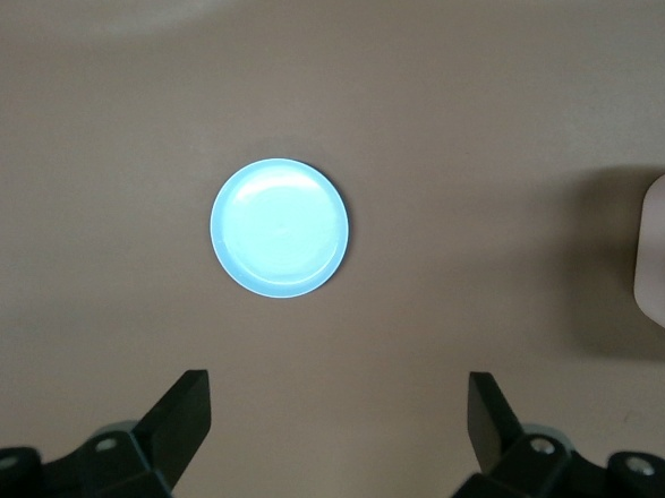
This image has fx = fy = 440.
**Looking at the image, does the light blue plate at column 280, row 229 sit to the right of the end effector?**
No

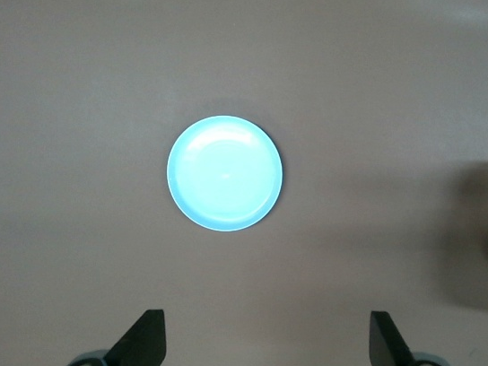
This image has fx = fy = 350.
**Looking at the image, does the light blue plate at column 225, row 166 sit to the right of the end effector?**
No

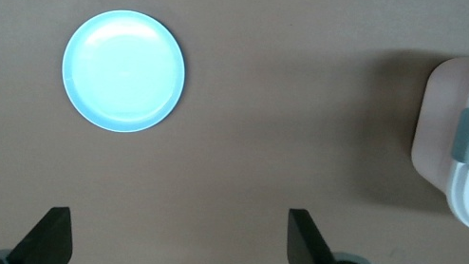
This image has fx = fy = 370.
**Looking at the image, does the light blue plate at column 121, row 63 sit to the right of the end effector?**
No

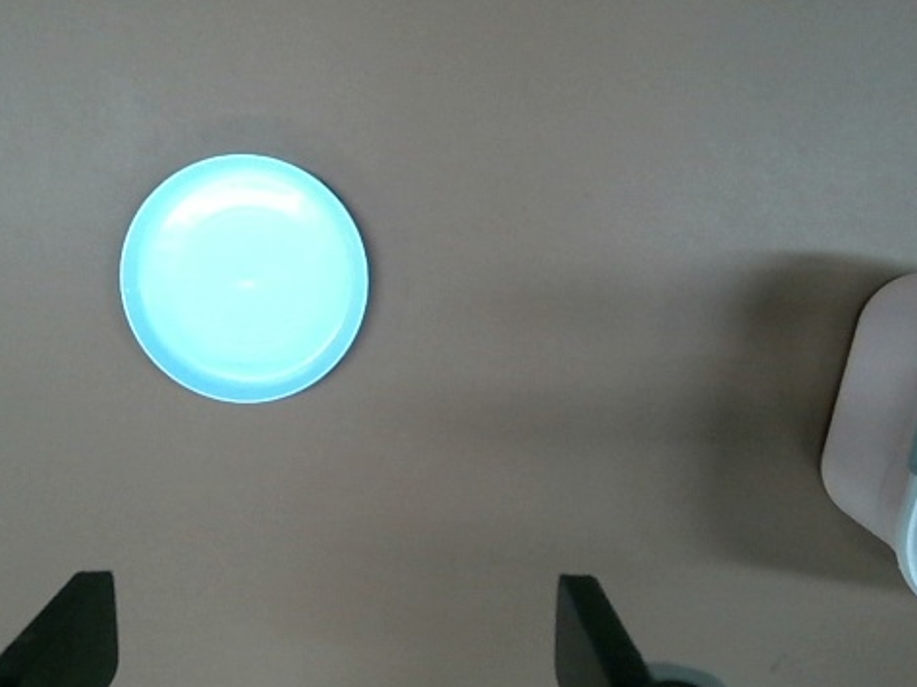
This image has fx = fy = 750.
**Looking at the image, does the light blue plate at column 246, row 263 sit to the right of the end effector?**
No

